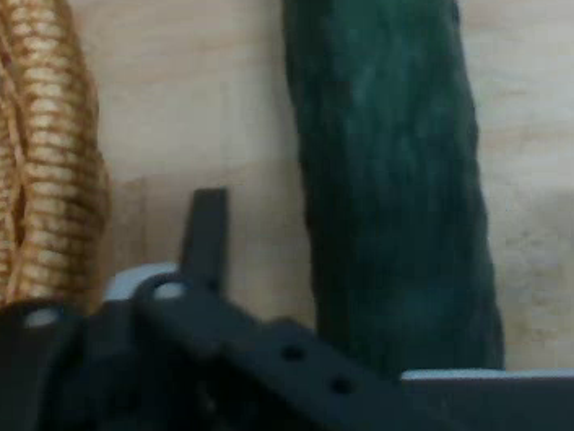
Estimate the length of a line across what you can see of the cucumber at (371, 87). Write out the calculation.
Physical size ≈ 3.7 cm
Endpoints: (291, 97), (465, 76)
Size in pixels = √((465 − 291)² + (97 − 76)²) = 175 px
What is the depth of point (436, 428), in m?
0.099
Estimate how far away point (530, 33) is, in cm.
22.9
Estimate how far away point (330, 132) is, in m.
0.198
